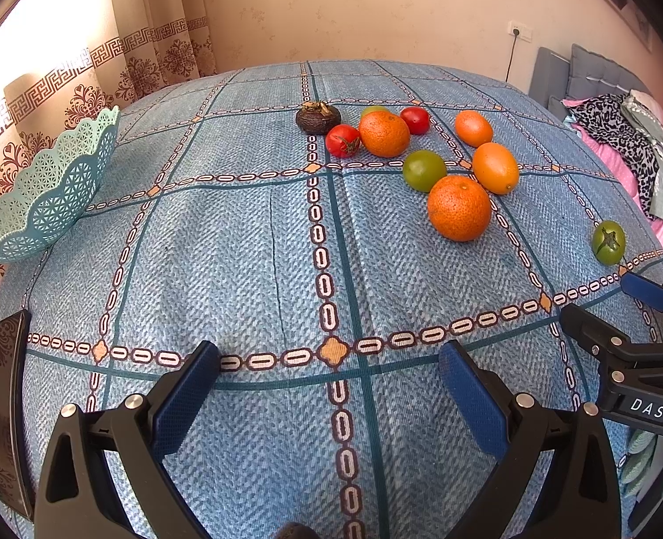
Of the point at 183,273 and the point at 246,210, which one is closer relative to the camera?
the point at 183,273

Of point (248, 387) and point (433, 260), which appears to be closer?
point (248, 387)

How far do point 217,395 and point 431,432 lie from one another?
0.302 feet

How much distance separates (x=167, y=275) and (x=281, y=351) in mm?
79

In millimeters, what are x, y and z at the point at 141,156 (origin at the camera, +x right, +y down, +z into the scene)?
(-196, -117, 212)

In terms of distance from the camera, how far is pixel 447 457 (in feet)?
0.28

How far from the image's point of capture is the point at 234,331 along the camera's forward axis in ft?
0.39

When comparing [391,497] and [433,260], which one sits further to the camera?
[433,260]

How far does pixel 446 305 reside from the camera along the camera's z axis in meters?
0.13

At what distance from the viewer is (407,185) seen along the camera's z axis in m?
0.18

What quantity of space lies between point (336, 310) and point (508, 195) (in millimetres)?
165

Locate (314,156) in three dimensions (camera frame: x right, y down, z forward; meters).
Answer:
(-0.012, -0.086, 0.195)

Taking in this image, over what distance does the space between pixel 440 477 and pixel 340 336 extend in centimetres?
7.7

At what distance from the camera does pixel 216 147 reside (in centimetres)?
20.7

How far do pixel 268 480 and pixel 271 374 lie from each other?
47 millimetres

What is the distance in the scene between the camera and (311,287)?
13.1cm

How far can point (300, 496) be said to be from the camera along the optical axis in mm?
77

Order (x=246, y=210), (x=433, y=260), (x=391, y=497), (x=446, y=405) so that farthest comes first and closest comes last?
(x=246, y=210) → (x=433, y=260) → (x=446, y=405) → (x=391, y=497)

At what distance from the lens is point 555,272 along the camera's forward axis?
13.5 centimetres

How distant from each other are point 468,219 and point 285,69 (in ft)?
1.39

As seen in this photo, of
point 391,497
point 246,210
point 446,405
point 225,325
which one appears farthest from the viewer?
point 246,210

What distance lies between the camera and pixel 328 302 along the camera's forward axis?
0.13 meters

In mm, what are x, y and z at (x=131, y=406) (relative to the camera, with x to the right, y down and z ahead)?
(-59, 41, 57)
